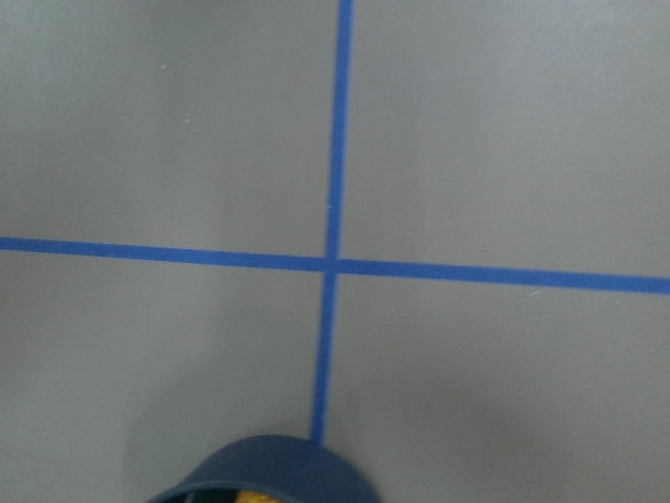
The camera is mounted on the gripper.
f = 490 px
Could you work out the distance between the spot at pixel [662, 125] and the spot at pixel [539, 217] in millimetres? 90 mm
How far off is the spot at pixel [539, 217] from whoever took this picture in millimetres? 309 mm
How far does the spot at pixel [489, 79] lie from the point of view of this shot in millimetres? 313 mm
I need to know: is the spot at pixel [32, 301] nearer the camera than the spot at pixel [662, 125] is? no
